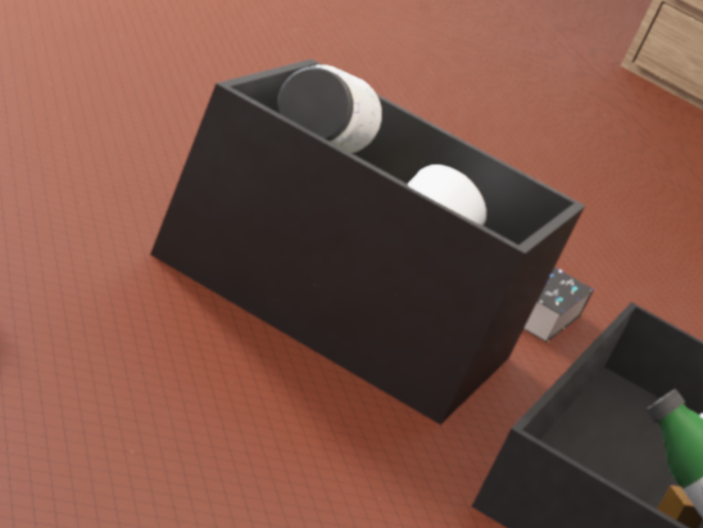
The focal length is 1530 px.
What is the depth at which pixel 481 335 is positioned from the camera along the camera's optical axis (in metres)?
1.25

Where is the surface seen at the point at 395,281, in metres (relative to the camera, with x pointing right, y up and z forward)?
(0.037, -0.015, 1.269)

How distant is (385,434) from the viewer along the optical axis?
1.23m

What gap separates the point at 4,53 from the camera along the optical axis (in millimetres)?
1656

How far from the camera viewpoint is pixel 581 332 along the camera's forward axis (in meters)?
1.60

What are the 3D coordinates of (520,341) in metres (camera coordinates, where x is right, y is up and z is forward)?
(0.167, -0.076, 1.512)

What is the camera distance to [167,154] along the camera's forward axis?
158.2 cm

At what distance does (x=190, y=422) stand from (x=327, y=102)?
33.0cm

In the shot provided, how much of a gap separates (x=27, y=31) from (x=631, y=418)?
0.81 m

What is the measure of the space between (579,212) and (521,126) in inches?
33.69

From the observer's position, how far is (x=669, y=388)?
1.51m

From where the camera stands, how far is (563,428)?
136.6 centimetres

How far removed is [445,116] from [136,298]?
92.9cm

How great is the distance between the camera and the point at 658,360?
59.30 inches

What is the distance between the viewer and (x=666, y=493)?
1.29 metres

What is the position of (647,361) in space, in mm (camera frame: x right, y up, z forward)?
(294, -97, 1511)

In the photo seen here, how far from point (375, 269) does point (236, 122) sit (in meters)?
0.17
